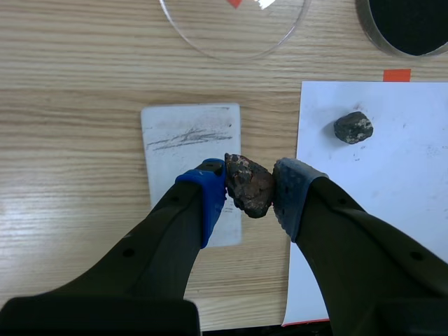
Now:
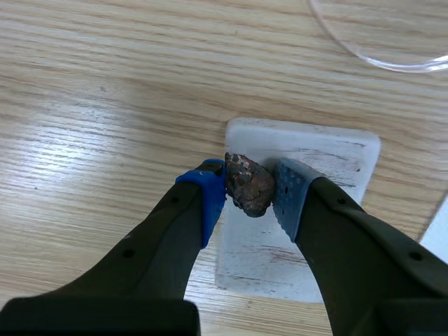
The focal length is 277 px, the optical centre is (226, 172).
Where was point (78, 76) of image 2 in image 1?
[29, 93]
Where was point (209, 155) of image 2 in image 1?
[135, 139]
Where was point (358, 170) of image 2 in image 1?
[230, 125]
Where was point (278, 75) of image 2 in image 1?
[168, 75]
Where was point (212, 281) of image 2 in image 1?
hidden
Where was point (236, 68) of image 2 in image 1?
[140, 74]
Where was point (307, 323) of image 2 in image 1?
[241, 274]
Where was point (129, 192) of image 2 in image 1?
[76, 180]
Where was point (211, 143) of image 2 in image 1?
[134, 128]
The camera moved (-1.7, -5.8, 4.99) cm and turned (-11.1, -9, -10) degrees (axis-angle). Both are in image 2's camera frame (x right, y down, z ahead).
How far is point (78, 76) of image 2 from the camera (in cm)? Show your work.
In image 1: (29, 93)
Lens distortion: small
Without the rotation = (29, 93) rotated by (11.1, 9, 10) degrees = (95, 11)
Parallax in y = 11 - 76 = -65 px
Pixels from centre = 11 - 172 = -161 px
Depth = (focal length × move down - pixels from centre × move ahead) / parallax = (277 × (-5.8) - (-161) × 4.99) / (-65) = (-1606.6 - (-803.39)) / (-65) = -803.21 / (-65) = 12.4 cm
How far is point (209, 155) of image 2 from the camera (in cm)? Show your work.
In image 1: (135, 139)
Lens distortion: small
Without the rotation = (135, 139) rotated by (11.1, 9, 10) degrees = (190, 73)
Parallax in y = 73 - 155 = -82 px
Pixels from centre = 73 - 172 = -99 px
Depth = (focal length × move down - pixels from centre × move ahead) / parallax = (277 × (-5.8) - (-99) × 4.99) / (-82) = (-1606.6 - (-494.01)) / (-82) = -1112.59 / (-82) = 13.6 cm
